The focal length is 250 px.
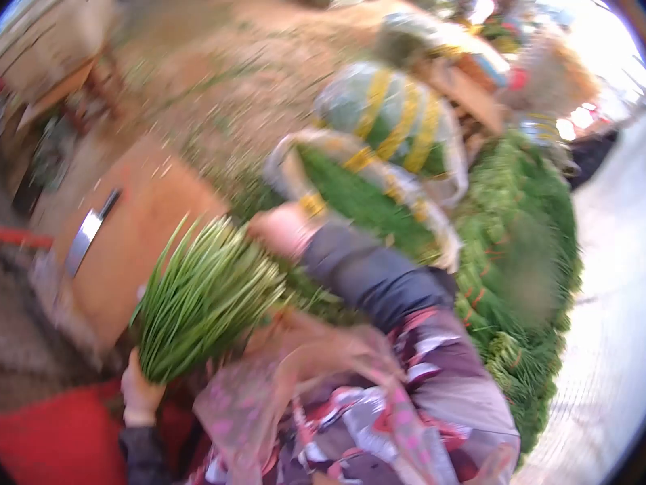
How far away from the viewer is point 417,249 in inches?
29.60

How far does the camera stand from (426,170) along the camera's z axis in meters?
0.86

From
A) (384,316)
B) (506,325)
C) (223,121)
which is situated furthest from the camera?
(223,121)

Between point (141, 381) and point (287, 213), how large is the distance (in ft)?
1.23

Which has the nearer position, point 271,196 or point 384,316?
point 384,316

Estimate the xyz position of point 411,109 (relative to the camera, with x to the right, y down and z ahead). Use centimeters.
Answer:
(34.6, -50.4, 80.4)

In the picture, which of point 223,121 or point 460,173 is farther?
point 223,121

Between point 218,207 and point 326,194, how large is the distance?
33.0cm

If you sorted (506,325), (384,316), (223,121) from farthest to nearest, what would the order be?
(223,121) > (506,325) > (384,316)

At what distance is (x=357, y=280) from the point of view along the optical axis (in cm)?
31.9

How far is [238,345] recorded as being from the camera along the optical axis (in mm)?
398

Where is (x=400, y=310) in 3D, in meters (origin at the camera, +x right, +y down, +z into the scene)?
(0.098, 0.084, 0.291)

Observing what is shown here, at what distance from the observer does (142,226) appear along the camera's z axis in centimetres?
45.9

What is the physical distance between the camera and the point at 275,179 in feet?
2.38

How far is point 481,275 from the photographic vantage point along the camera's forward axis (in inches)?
28.66

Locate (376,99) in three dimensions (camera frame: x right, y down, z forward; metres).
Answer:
(0.203, -0.518, 0.782)

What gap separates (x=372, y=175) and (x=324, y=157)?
16.5 cm

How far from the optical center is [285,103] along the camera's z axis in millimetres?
972

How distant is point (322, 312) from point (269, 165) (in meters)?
0.48

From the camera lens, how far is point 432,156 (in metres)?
0.82

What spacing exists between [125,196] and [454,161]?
1.05m

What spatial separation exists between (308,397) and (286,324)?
1.022 ft
